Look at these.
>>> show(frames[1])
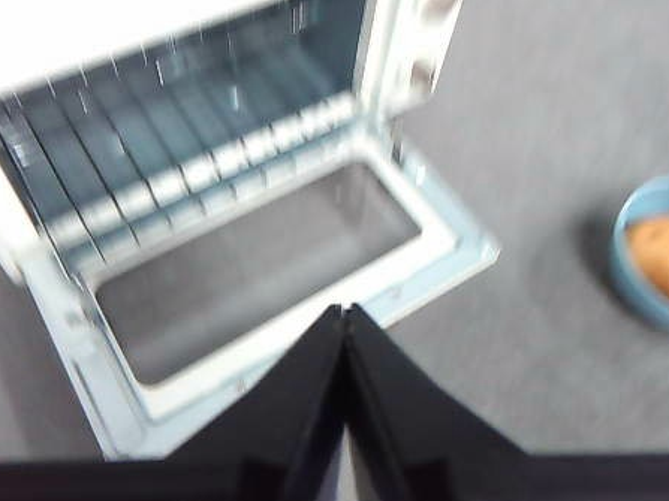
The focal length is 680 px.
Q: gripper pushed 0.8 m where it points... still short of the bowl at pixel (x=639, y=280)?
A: nope
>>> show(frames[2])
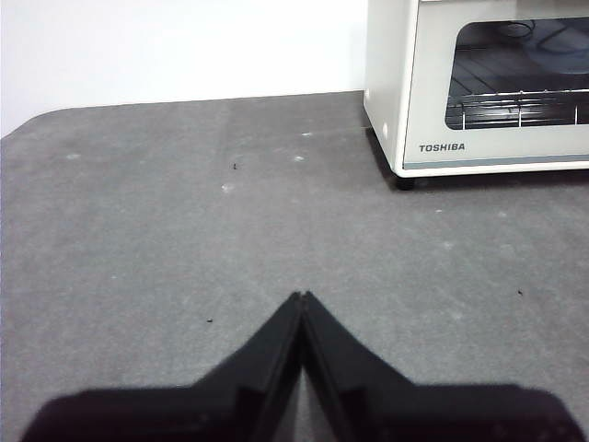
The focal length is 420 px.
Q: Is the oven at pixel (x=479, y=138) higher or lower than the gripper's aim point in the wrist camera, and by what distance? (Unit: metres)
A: 0.009 m up in the tool frame.
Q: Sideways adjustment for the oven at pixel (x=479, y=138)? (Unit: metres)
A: Roughly 0.159 m to the right for the oven at pixel (x=479, y=138).
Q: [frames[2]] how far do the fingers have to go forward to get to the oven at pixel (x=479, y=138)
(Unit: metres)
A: 0.276 m or so.
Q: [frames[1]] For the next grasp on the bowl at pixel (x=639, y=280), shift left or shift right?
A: Right, judging by the image.
